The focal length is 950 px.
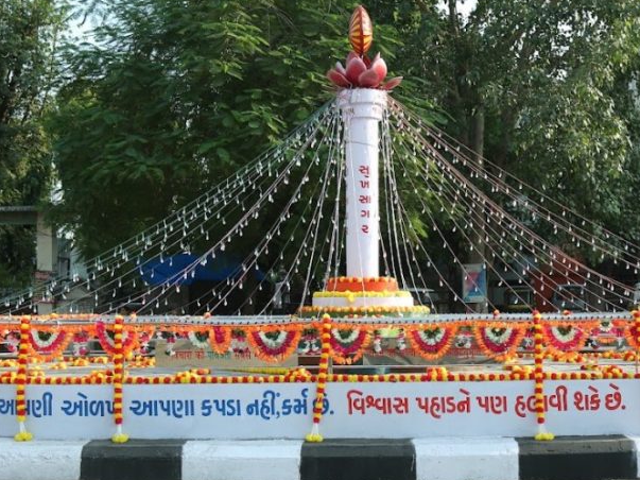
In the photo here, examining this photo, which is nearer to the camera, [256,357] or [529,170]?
[256,357]

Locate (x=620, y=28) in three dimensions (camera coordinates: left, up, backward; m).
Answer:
(-5.60, 3.95, -17.45)

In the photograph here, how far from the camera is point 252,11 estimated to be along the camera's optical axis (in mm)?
16056

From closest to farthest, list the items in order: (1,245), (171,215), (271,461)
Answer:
1. (271,461)
2. (171,215)
3. (1,245)

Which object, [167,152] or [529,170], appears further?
[529,170]

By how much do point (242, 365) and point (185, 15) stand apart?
8.03m

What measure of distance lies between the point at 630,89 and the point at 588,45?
3849 millimetres

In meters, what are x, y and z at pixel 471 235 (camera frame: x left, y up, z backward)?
(-3.23, 0.10, -20.07)

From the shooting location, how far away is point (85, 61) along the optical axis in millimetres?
17108

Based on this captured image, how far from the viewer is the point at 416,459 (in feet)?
25.9

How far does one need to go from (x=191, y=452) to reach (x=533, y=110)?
37.4ft

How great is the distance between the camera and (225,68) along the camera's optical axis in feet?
48.5

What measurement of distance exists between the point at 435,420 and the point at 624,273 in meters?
24.2

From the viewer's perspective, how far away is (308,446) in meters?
8.08

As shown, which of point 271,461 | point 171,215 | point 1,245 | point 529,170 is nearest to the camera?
point 271,461

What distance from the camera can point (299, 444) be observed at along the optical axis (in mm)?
8166

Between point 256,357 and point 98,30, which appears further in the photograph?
point 98,30

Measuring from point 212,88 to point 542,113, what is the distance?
6.08 metres

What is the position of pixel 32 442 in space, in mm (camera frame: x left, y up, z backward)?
(2541, -1786, -8435)

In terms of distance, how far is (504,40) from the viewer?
60.5 feet

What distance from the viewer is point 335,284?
1191 centimetres

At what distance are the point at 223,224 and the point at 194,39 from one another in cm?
320

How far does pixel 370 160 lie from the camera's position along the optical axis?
12027 mm
